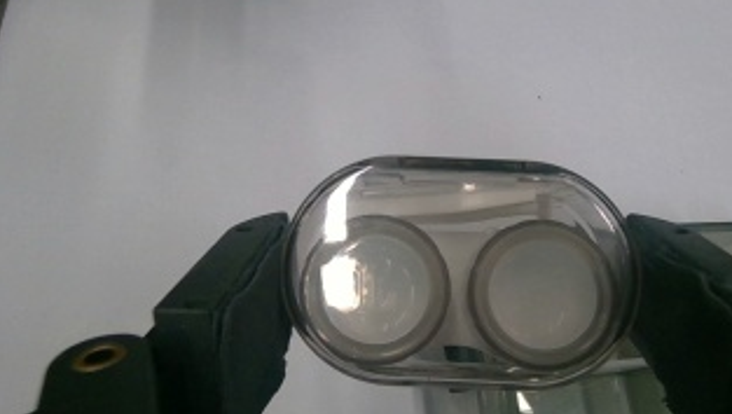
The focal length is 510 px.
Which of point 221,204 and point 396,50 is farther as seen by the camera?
point 396,50

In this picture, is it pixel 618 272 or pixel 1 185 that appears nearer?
pixel 618 272

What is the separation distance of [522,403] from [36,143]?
0.214m

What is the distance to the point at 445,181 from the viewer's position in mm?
86

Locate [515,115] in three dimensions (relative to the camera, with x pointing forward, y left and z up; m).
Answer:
(0.244, -0.074, 0.045)

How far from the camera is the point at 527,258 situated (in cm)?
8.1

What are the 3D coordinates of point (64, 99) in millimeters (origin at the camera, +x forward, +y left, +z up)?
(219, 122, 44)

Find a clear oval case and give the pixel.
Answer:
(459, 272)

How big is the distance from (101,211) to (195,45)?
0.085 meters

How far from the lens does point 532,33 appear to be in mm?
266

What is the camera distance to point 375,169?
0.088 m

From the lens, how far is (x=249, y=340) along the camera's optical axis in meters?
0.074

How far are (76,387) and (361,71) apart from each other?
20.3 centimetres

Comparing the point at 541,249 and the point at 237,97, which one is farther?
the point at 237,97

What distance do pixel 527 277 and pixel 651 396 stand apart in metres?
0.157

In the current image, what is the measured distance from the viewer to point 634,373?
19.8cm

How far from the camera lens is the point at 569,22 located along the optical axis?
0.273 meters

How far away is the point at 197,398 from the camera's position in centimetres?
6.8
